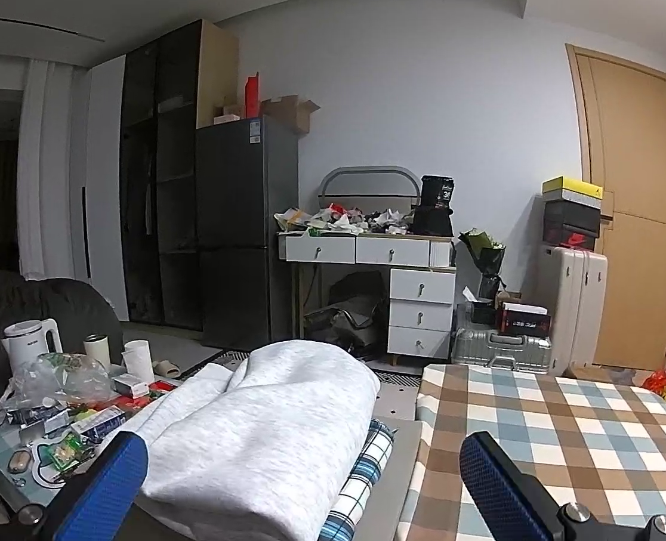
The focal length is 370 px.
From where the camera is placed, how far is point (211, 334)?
192.6 cm

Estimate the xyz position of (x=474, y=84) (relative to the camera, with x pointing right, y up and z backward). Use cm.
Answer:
(81.2, 109.0, -181.3)

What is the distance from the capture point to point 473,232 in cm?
180.2

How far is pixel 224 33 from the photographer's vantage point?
1977mm

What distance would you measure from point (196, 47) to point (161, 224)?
1118 millimetres

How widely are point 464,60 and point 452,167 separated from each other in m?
0.689

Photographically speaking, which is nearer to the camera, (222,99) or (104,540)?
(104,540)

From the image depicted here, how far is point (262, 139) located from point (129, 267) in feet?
3.807

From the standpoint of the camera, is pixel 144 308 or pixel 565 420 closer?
pixel 565 420

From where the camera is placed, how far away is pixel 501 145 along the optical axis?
5.973ft

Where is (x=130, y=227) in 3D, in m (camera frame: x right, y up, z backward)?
(-1.231, 0.309, -2.026)

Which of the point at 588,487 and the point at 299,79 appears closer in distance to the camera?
the point at 588,487

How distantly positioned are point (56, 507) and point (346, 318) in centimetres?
177.6

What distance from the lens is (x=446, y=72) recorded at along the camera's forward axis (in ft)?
6.041

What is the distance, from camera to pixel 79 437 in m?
0.461

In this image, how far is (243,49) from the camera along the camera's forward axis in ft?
7.037

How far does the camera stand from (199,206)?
1.846m

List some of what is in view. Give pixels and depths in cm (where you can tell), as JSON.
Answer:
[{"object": "folded light grey garment", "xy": [261, 443]}, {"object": "fridge", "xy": [243, 233], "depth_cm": 179.2}, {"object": "folded blue plaid garment", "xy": [363, 485]}, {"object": "door", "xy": [631, 209]}, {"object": "white desk", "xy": [420, 300], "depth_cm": 164.4}, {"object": "cluttered low table", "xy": [58, 401], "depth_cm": 52.5}]
